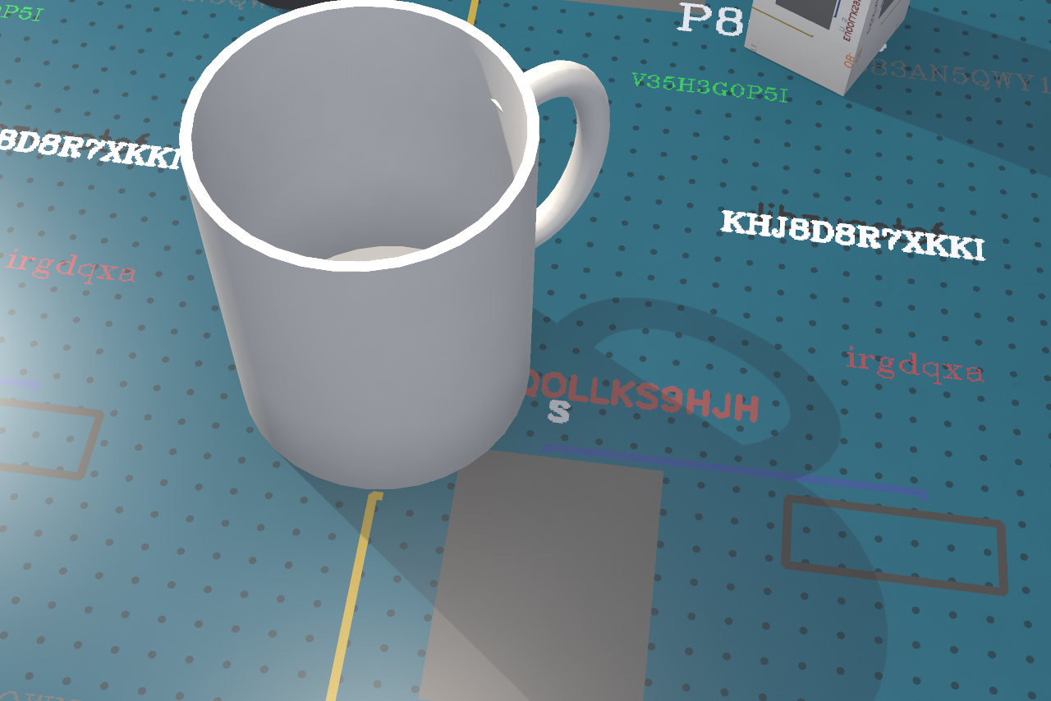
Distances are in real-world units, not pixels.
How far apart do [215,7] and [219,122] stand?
0.17 m

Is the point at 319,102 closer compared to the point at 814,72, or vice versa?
the point at 319,102

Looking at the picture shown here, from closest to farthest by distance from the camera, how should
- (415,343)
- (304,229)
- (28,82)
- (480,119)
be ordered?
(415,343), (480,119), (304,229), (28,82)

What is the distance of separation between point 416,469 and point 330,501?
0.092 ft

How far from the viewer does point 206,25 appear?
0.55 metres

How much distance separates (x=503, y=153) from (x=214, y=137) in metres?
0.08

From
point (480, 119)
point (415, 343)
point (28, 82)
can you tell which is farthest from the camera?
point (28, 82)

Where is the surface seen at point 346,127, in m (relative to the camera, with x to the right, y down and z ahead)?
(-0.053, -0.065, 0.441)

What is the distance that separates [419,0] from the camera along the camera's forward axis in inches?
21.99

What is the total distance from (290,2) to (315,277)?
0.742 ft

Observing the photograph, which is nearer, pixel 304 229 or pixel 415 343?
pixel 415 343

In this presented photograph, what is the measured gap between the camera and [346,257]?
489mm

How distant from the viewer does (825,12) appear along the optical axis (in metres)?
0.51

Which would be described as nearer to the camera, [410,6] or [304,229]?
[410,6]

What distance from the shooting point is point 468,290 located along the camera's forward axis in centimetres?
37.7

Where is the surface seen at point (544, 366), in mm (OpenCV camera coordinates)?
(6, 5, 472)

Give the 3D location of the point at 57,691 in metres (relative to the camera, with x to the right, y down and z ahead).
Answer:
(-0.129, 0.094, 0.412)

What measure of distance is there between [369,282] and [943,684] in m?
0.20

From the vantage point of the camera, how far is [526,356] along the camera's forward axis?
17.63 inches

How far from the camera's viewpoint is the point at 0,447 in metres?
0.45

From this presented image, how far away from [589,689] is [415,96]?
174 mm

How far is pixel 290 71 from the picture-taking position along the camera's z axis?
1.355 feet

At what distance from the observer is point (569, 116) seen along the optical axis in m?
0.53
